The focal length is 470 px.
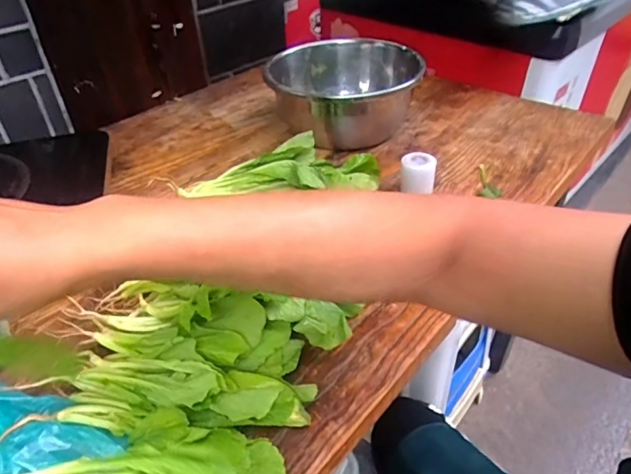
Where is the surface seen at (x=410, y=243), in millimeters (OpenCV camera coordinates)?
(57, 4, 280)

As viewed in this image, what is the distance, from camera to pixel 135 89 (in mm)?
915

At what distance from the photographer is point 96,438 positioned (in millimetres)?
384

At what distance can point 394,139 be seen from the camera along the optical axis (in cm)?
82.4

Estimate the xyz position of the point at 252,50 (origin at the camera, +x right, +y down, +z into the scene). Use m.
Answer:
(-0.165, -0.492, 1.226)

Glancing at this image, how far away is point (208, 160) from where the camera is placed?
0.78 m

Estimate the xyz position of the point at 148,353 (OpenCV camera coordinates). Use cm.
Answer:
(-15.3, 10.7, 42.7)

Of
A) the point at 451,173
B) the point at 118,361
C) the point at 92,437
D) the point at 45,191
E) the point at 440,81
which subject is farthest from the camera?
the point at 440,81

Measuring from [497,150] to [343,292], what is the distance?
602mm

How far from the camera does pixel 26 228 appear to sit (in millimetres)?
228

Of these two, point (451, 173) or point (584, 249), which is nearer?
point (584, 249)

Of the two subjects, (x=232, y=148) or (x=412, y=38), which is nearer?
(x=232, y=148)

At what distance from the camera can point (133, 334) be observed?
1.524 feet

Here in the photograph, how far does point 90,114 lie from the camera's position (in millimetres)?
927

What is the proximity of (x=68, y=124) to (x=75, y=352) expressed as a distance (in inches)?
24.53

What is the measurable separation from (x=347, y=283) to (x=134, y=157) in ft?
2.03

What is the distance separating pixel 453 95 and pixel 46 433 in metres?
0.91

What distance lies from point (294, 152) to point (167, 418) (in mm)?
344

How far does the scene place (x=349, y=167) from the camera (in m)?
0.58

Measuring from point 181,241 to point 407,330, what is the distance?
0.31m

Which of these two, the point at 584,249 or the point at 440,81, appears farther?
the point at 440,81

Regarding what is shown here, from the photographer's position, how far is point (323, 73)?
0.87 meters

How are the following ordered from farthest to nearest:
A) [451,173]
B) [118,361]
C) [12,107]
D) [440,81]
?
1. [440,81]
2. [12,107]
3. [451,173]
4. [118,361]
